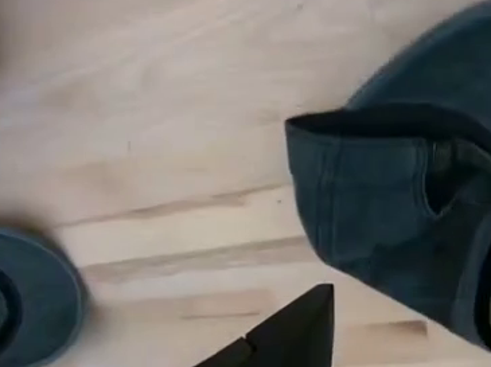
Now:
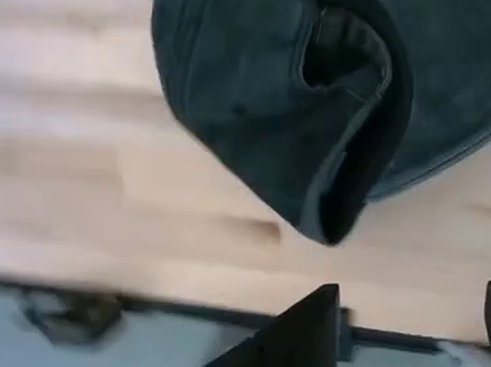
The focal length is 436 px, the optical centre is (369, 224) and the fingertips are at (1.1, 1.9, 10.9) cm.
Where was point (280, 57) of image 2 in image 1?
[405, 194]
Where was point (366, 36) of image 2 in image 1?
[473, 153]
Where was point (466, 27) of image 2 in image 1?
out of view
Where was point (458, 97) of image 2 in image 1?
out of view
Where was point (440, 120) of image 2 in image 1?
out of view
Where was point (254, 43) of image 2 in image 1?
[381, 191]
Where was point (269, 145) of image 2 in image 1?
[407, 263]
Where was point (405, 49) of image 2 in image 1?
out of view
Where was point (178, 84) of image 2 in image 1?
[324, 239]
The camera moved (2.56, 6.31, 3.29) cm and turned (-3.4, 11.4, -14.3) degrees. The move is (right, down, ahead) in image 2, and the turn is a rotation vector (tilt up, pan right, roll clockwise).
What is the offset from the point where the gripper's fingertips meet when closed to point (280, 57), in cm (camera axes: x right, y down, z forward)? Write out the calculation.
Match in image 1: (405, 194)
Lens distortion: small
Without the rotation = (405, 194) rotated by (3.4, -11.4, 14.3) degrees = (328, 167)
Parallax in y = 167 - 57 = 110 px
Pixels from centre = 167 - 224 = -57 px
Depth = (focal length * move down - pixels from centre * move ahead) / parallax = (436 * 6.31 - (-57) * 3.29) / 110 = (2751.16 - (-187.53)) / 110 = 2938.69 / 110 = 26.7 cm
Right of the camera = (x - centre x) * depth / focal length = (280 - 369) * 26.7 / 436 = -5.5 cm
Down from the camera = (y - centre y) * depth / focal length = (57 - 224) * 26.7 / 436 = -10.2 cm
From the fingertips = (right, down, depth) - fingertips = (-5.5, -10.2, 26.7) - (1.1, 1.9, 10.9) = (-6.6, -12.1, 15.8) cm
Between the fingers? no
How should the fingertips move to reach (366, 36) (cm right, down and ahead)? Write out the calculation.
Match in image 1: (473, 153)
Lens distortion: small
Without the rotation = (473, 153) rotated by (3.4, -11.4, 14.3) degrees = (403, 146)
Parallax in y = 146 - 36 = 110 px
Pixels from centre = 146 - 224 = -78 px
Depth = (focal length * move down - pixels from centre * move ahead) / parallax = (436 * 6.31 - (-78) * 3.29) / 110 = (2751.16 - (-256.62)) / 110 = 3007.78 / 110 = 27.3 cm
Right of the camera = (x - centre x) * depth / focal length = (366 - 369) * 27.3 / 436 = -0.2 cm
Down from the camera = (y - centre y) * depth / focal length = (36 - 224) * 27.3 / 436 = -11.8 cm
From the fingertips = (right, down, depth) - fingertips = (-0.2, -11.8, 27.3) - (1.1, 1.9, 10.9) = (-1.3, -13.7, 16.4) cm
Between the fingers? no
